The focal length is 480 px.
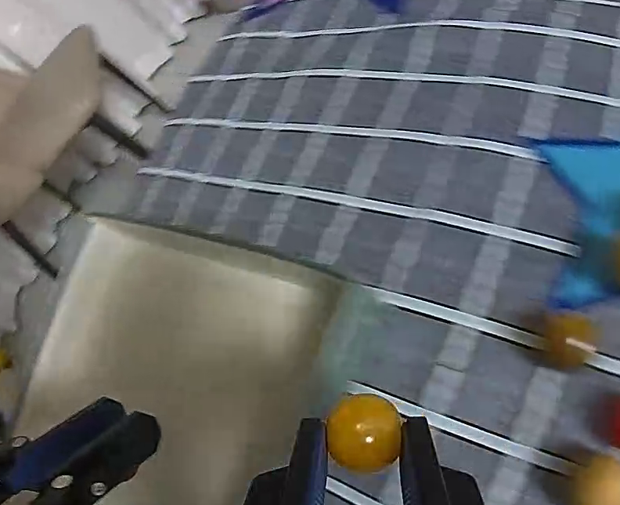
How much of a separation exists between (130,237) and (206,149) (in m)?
0.08

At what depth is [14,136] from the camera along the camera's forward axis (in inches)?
37.51

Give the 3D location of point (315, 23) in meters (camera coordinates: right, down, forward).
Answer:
(0.000, -0.168, 0.325)

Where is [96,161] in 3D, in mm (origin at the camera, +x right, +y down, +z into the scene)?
(-713, -315, 1484)

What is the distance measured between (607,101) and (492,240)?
0.10 m

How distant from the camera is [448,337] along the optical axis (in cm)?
18.9

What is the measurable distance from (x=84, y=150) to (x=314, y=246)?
4.724 ft

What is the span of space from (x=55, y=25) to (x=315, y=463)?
1.55m

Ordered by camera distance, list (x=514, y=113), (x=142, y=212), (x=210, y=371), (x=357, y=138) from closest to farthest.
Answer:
(x=514, y=113), (x=210, y=371), (x=357, y=138), (x=142, y=212)

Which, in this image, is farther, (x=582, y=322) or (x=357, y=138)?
(x=357, y=138)

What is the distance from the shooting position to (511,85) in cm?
22.5

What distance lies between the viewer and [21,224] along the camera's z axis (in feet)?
4.48

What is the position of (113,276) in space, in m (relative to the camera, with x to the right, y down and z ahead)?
(-0.134, 0.013, 0.309)

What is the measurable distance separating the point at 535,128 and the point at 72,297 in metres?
0.29

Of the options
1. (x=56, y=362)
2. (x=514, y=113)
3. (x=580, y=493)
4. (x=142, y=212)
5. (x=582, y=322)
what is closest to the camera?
(x=580, y=493)

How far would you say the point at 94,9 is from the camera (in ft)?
4.25

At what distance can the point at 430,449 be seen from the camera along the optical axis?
0.10m

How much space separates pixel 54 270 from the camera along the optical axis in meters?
1.12

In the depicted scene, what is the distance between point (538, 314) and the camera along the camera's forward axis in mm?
174

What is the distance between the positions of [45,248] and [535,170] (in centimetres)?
160.0

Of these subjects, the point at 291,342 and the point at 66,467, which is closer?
the point at 66,467

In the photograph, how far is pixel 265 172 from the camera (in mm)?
281

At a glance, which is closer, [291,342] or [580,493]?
[580,493]
